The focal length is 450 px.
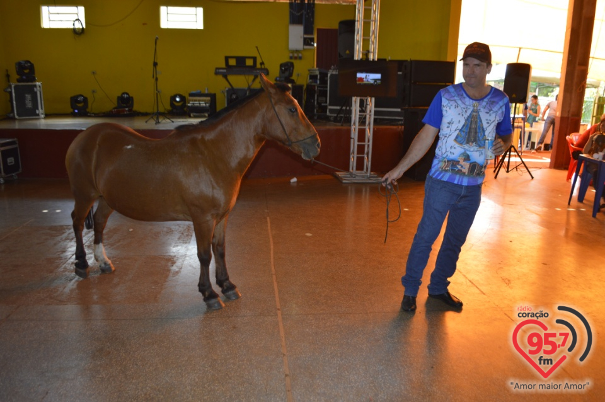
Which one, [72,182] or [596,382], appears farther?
[72,182]

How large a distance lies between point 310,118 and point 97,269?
25.2 feet

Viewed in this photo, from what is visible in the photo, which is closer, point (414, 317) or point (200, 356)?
point (200, 356)

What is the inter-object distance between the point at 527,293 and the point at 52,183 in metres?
6.84

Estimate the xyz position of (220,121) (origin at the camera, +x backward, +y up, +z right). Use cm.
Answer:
(-306, 54, -56)

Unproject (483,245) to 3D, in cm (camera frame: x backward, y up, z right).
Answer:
(-454, -45, 181)

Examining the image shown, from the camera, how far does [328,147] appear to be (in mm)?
8250

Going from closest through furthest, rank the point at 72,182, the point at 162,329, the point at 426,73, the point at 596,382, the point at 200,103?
the point at 596,382 < the point at 162,329 < the point at 72,182 < the point at 426,73 < the point at 200,103

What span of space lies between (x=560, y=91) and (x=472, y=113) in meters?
7.91

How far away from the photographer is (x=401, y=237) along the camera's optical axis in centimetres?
475

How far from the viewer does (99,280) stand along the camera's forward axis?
3553 millimetres

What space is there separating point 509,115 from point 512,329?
1.39 metres

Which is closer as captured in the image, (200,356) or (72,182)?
(200,356)

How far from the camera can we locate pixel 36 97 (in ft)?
35.2

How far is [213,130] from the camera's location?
3.05 metres

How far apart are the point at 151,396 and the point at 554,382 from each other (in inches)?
81.1

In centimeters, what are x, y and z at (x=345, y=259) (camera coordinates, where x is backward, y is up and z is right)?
(-408, -53, 39)

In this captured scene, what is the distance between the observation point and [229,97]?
10.4m

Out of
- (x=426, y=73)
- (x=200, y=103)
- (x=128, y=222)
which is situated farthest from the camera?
(x=200, y=103)

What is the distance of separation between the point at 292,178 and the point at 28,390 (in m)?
5.98

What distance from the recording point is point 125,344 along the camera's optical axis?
2633 mm

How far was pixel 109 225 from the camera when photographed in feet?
16.6

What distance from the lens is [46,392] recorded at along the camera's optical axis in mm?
2211
